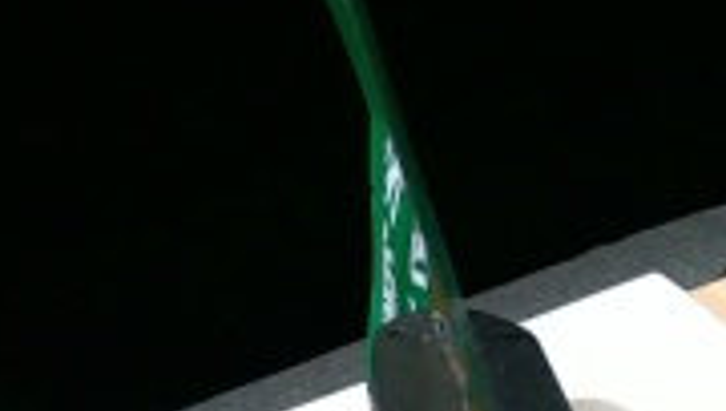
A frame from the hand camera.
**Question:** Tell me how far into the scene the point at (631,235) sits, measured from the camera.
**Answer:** Close to 1.377 m.

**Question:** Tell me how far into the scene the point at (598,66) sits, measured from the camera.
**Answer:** Close to 1.206 m.

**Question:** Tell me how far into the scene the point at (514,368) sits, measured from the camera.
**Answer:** Close to 0.095 m.

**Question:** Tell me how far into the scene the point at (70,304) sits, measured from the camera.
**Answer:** Close to 1.071 m.

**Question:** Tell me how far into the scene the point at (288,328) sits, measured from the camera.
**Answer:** Close to 1.198 m.

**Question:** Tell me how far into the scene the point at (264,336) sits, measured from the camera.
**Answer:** Close to 1.192 m.

